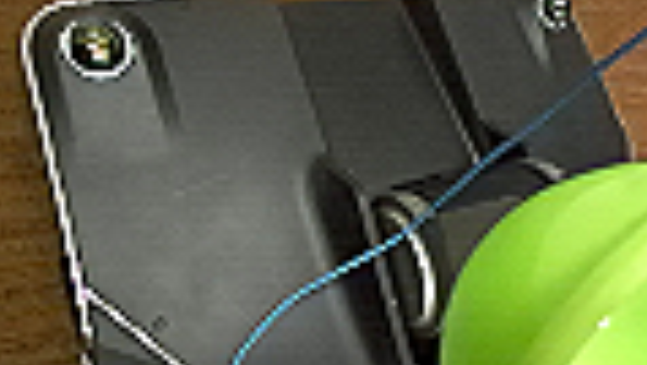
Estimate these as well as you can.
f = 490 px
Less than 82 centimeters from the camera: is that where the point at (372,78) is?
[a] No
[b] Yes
[b]
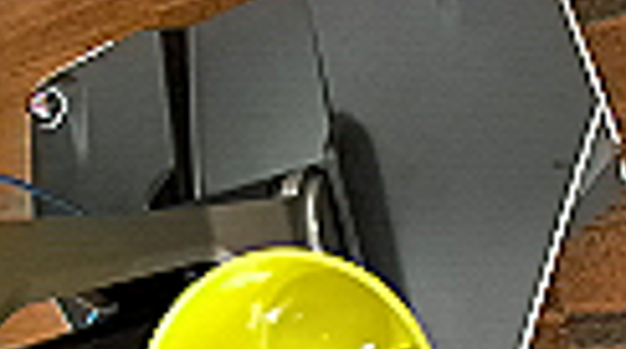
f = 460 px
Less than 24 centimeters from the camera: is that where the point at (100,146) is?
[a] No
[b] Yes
[a]
